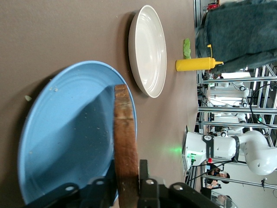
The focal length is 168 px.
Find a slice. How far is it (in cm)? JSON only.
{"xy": [125, 147], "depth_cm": 13.3}
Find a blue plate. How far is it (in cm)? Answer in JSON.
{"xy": [65, 130], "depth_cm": 18.9}
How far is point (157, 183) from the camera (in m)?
0.119
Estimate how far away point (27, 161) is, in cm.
14.7
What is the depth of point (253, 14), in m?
1.238
